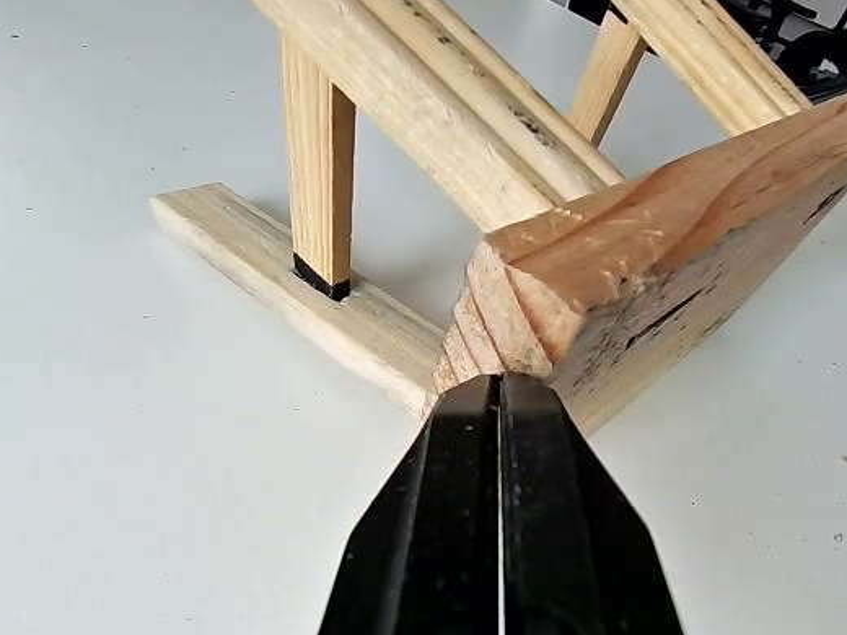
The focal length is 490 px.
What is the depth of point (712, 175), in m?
0.125
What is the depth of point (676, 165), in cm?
12.4
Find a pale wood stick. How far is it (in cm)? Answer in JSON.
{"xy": [619, 48], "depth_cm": 22.1}
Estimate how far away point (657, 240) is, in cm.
10.4
